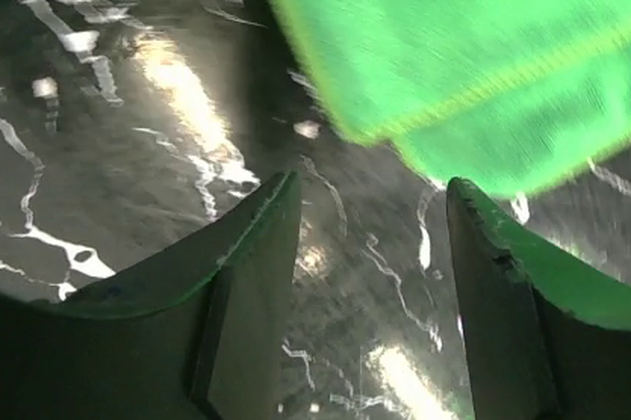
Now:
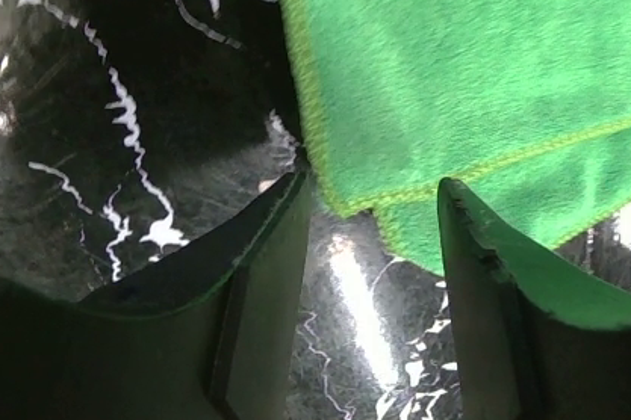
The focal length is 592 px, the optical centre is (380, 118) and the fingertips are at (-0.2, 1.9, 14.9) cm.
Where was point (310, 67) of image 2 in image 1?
[304, 28]
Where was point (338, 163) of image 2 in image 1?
[347, 101]
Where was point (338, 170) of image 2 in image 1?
[349, 107]
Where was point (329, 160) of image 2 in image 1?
[338, 100]
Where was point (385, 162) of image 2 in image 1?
[388, 96]
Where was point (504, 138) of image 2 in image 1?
[499, 64]
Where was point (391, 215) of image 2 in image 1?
[408, 141]
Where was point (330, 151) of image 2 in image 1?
[337, 92]
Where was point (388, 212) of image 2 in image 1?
[405, 139]
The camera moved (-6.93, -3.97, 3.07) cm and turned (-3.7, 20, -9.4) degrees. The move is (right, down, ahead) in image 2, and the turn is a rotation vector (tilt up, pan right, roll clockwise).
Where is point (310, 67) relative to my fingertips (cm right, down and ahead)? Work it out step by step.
Same point in image 1: (304, 28)
Lens distortion: small
Corrected for the turn = (304, 28) rotated by (3.7, -20, 9.4) degrees = (95, -55)
Parallax in x = 95 - 310 = -215 px
Pixels from centre = 95 - 380 = -285 px
Depth = (focal length * move right - pixels from centre * move ahead) / parallax = (592 * (-6.93) - (-285) * 3.07) / (-215) = (-4102.56 - (-874.95)) / (-215) = -3227.61 / (-215) = 15.0 cm
Right of the camera = (x - centre x) * depth / focal length = (310 - 380) * 15.0 / 592 = -1.8 cm
Down from the camera = (y - centre y) * depth / focal length = (67 - 118) * 15.0 / 592 = -1.3 cm
From the fingertips = (right, down, depth) - fingertips = (-1.8, -1.3, 15.0) - (-0.2, 1.9, 14.9) = (-1.6, -3.2, 0.1) cm
Is that point where the fingertips would close? no
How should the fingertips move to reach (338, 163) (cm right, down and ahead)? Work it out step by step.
Same point in image 1: (347, 101)
Lens distortion: small
Corrected for the turn = (347, 101) rotated by (3.7, -20, 9.4) degrees = (134, 36)
Parallax in x = 134 - 338 = -204 px
Pixels from centre = 134 - 380 = -246 px
Depth = (focal length * move right - pixels from centre * move ahead) / parallax = (592 * (-6.93) - (-246) * 3.07) / (-204) = (-4102.56 - (-755.22)) / (-204) = -3347.34 / (-204) = 16.4 cm
Right of the camera = (x - centre x) * depth / focal length = (338 - 380) * 16.4 / 592 = -1.2 cm
Down from the camera = (y - centre y) * depth / focal length = (163 - 118) * 16.4 / 592 = 1.2 cm
From the fingertips = (right, down, depth) - fingertips = (-1.2, 1.2, 16.4) - (-0.2, 1.9, 14.9) = (-1.0, -0.7, 1.5) cm
Is that point where the fingertips would close? maybe
